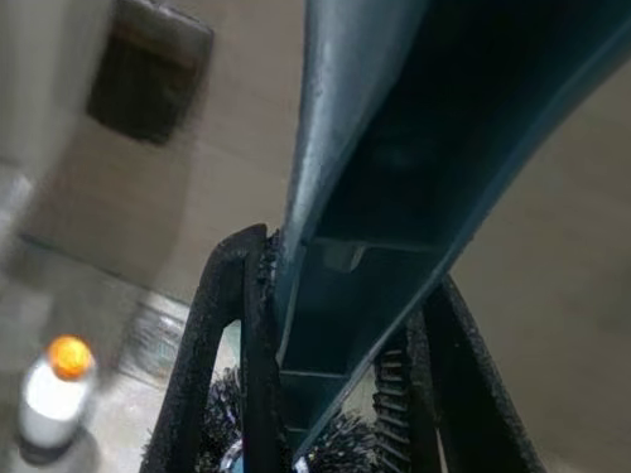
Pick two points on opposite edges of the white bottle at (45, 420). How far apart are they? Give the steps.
Real size: about 5.4 cm
Opposite edges: (17, 412), (78, 430)
Size in pixels = sqrt((78 - 17)^2 + (430 - 412)^2) = 64 px
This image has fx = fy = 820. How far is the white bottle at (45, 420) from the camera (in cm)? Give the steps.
Distance = focal length * real size / size in pixels = 820 * 5.4 / 64 = 69.2 cm
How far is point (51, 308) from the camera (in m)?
1.012
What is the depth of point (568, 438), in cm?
100.8
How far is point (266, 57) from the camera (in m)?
0.727
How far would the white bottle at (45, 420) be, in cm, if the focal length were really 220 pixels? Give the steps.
Distance = focal length * real size / size in pixels = 220 * 5.4 / 64 = 18.6 cm
